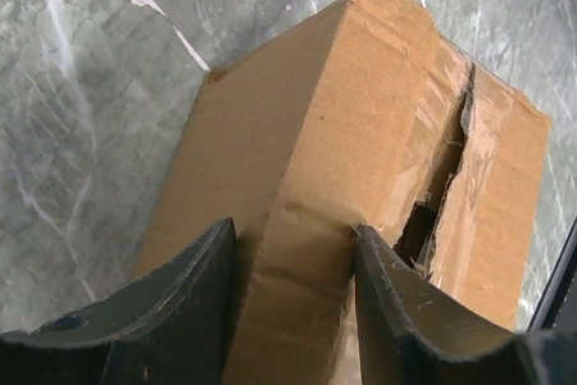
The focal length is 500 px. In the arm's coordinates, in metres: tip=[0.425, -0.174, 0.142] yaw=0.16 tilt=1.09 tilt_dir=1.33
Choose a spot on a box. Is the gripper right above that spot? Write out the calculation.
Box: pixel (330, 132)
Where the gripper would land: (295, 234)
Gap right in the image ~ 0.005 m
Gap up in the image ~ 0.029 m
Image right, in the arm's axes = (cos(yaw), sin(yaw)) = (cos(0.16), sin(0.16)) = (0.987, 0.159)
Image up, in the arm's axes = (-sin(yaw), cos(yaw)) = (-0.159, 0.987)
Move = gap right * image right + gap up * image up = 0.005 * (0.987, 0.159) + 0.029 * (-0.159, 0.987) = (0.000, 0.029) m
Target = tip + move = (0.425, -0.174) + (0.000, 0.029) = (0.425, -0.145) m
Length of the move = sqrt(0.000**2 + 0.029**2) = 0.029 m
Lined up (within 0.02 m)? 0.029 >= 0.02, so no
